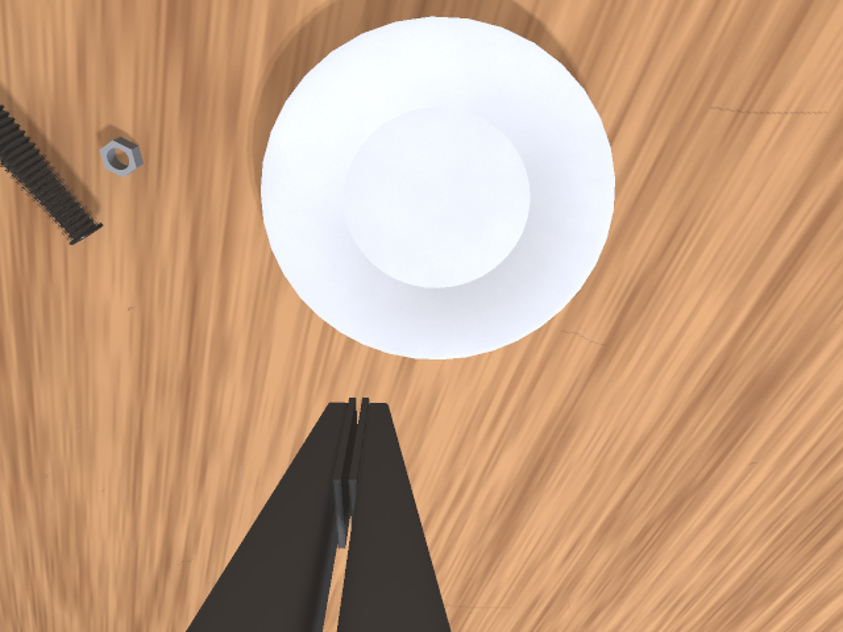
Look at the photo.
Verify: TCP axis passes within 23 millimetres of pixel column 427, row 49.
no
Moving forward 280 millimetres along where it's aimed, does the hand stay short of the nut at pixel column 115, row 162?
no
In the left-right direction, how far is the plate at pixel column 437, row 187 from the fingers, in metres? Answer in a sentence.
In the left-right direction, the plate at pixel column 437, row 187 is displaced from the claw by 0.017 metres right.
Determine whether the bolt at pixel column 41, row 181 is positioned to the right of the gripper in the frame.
no
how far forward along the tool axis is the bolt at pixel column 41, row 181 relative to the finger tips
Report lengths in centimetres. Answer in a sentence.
The along-axis distance from the fingertips to the bolt at pixel column 41, row 181 works out to 14.0 centimetres.
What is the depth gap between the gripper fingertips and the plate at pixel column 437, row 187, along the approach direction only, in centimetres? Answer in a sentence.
The forward distance from the fingertips along the gripper's pointing direction to the plate at pixel column 437, row 187 is 15.1 centimetres.
